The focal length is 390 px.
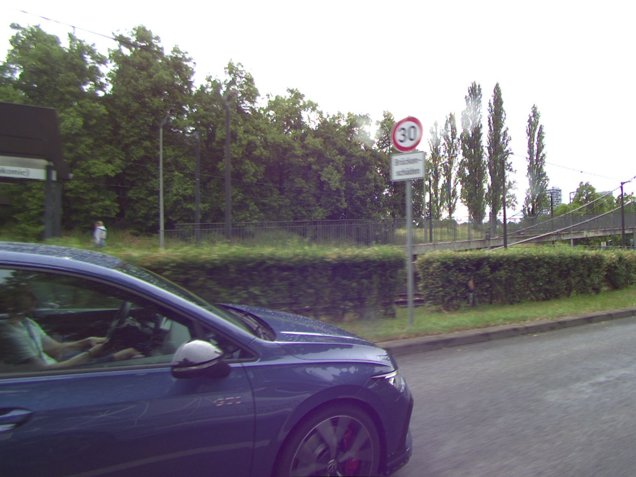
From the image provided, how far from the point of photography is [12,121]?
372 inches

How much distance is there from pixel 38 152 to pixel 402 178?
9817mm

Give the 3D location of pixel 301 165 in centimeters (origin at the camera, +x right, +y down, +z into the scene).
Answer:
(-176, -757, 4214)

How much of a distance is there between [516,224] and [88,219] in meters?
29.8

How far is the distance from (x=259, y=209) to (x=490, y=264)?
1214 inches

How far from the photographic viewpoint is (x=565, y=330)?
265 inches

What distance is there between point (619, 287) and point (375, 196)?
3238 cm

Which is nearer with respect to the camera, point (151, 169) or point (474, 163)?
point (151, 169)

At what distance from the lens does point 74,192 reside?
96.5ft

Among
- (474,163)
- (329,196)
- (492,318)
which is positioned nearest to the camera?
(492,318)

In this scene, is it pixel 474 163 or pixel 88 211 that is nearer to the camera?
pixel 88 211

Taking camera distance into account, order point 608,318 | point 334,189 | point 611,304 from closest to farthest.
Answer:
point 608,318, point 611,304, point 334,189

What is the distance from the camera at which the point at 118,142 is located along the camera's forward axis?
35060 millimetres

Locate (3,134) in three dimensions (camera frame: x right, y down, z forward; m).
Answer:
(-7.16, -2.27, 9.38)

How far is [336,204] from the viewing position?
4135cm

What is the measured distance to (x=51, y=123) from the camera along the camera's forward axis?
31.7 feet

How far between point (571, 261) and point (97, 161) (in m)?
31.6

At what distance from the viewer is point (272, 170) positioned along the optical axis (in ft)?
170

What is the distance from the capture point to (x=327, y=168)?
133ft

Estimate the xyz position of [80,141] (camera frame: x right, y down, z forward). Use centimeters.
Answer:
(-1720, -674, 2947)

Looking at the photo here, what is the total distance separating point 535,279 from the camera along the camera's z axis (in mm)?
10233

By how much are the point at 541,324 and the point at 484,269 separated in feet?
8.42
